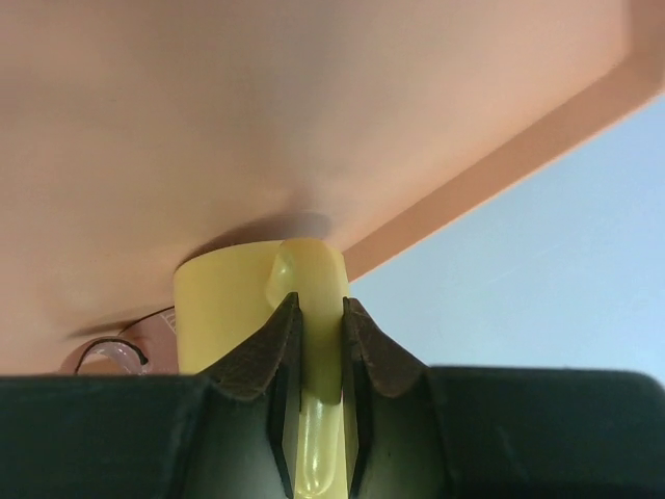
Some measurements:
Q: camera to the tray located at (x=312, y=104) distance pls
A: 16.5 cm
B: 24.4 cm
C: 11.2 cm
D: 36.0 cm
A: C
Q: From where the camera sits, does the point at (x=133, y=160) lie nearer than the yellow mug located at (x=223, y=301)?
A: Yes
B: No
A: A
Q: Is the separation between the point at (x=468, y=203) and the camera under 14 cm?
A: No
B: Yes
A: A
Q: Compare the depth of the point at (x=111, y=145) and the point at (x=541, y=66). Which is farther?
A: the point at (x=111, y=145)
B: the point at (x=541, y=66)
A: B
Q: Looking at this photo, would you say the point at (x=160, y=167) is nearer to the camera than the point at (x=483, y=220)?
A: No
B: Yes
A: B
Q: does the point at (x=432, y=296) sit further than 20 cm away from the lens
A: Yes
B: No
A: A
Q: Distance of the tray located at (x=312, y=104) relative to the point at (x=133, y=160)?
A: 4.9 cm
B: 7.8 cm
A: A
